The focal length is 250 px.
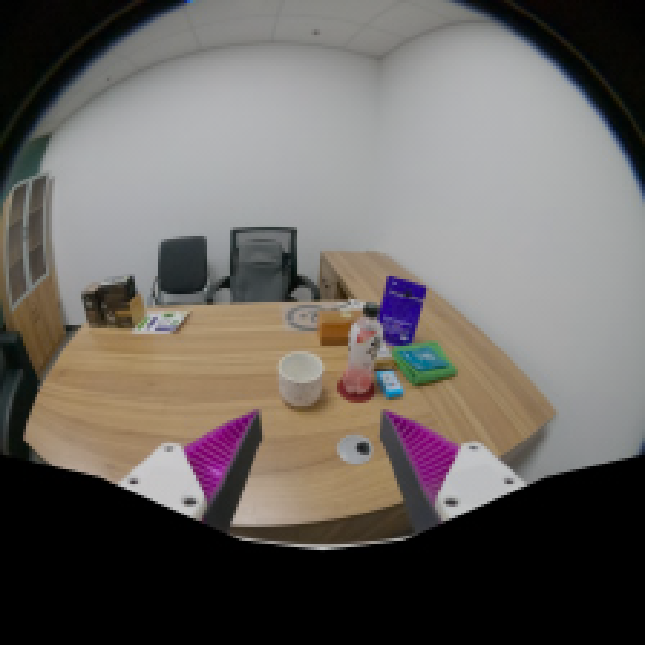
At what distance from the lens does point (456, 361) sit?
0.682 meters

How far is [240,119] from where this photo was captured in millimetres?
1288

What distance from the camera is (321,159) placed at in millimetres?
1580

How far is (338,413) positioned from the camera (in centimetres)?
50.1

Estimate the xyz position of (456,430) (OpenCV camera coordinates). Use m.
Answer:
(0.293, 0.239, 0.459)

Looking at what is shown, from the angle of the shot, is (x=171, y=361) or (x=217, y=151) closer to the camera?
(x=171, y=361)

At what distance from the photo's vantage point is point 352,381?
52.9cm

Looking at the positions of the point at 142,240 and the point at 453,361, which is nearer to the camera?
the point at 453,361

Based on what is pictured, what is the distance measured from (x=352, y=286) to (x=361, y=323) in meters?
0.664

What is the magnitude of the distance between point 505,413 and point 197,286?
5.786 ft

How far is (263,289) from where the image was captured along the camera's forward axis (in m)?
1.405

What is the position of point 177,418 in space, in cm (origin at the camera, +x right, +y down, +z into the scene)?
(-30.2, 20.1, 42.8)

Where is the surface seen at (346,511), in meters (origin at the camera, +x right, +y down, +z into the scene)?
(0.038, 0.300, 0.312)

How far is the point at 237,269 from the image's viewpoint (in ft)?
4.561

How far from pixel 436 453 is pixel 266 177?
1.894 m

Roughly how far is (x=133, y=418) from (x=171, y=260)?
139.0 cm

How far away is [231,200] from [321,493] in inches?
71.94

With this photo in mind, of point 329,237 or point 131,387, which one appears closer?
point 131,387

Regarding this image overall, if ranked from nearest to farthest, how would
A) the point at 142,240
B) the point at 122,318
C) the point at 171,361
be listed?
the point at 171,361, the point at 122,318, the point at 142,240

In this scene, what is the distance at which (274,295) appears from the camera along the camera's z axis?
4.678 ft

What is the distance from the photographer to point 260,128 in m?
1.363

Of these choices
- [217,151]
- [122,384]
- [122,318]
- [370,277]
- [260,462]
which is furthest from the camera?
[217,151]

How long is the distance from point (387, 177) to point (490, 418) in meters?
1.642
